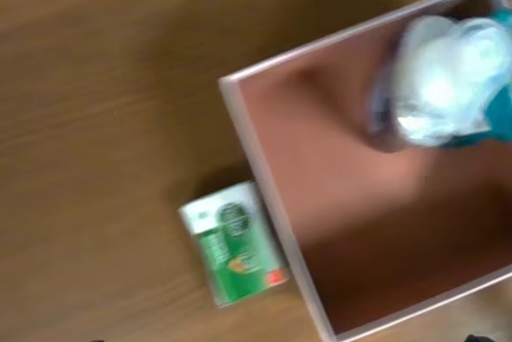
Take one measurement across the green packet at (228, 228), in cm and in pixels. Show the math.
Actual size ≈ 8.5 cm
Edges: (214, 194), (255, 292)
Size in pixels = √((255 − 214)² + (292 − 194)²) = 106 px
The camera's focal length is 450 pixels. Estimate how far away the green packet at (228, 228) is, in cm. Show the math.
Distance from the camera = focal length × actual size ÷ size in pixels = 450 × 8.5 ÷ 106 = 36.1 cm
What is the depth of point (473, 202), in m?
0.391
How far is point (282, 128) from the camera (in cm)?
37.6
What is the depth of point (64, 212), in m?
0.372
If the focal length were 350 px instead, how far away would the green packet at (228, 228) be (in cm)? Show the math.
Distance from the camera = focal length × actual size ÷ size in pixels = 350 × 8.5 ÷ 106 = 28.1 cm
